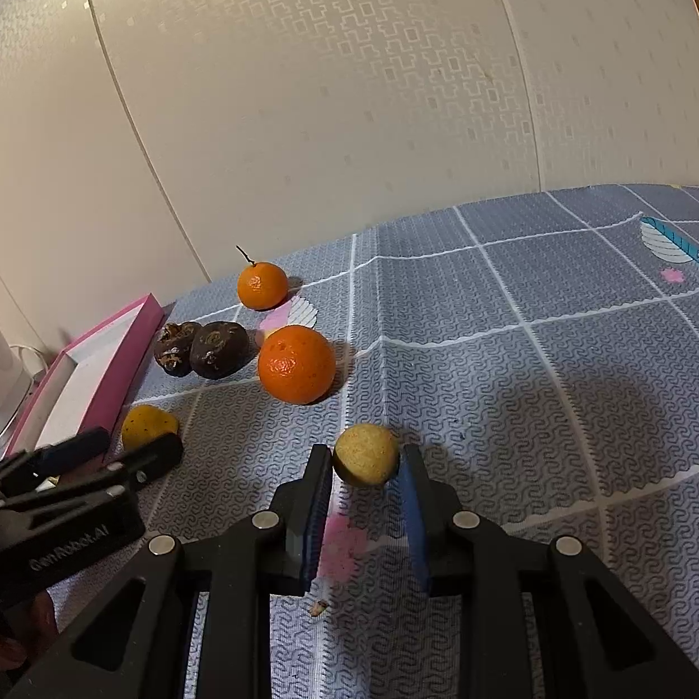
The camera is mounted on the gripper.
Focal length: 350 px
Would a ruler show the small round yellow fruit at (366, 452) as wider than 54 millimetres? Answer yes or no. no
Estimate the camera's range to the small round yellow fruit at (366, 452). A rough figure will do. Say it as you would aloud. one hundred thirteen millimetres
